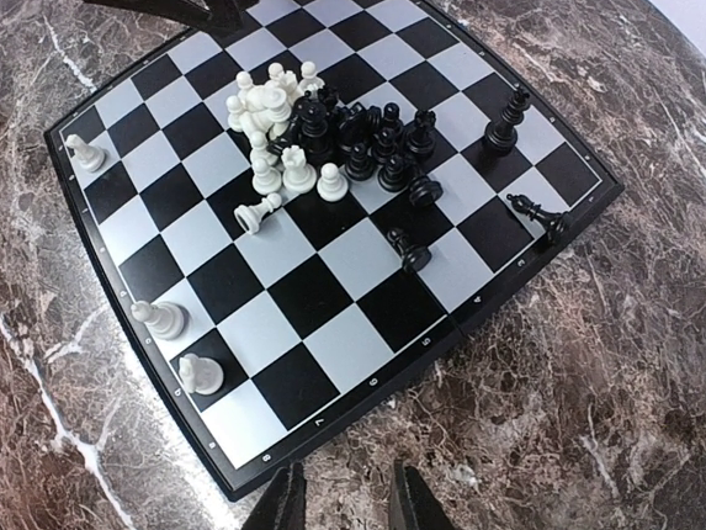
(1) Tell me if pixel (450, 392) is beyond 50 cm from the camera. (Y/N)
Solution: N
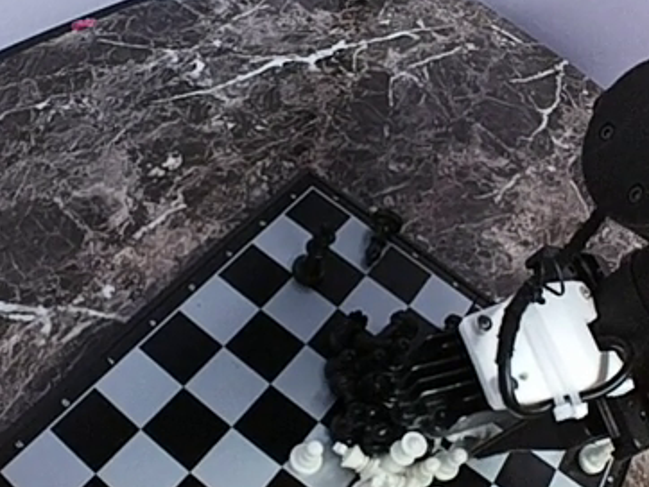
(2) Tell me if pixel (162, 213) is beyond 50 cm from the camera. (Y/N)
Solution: N
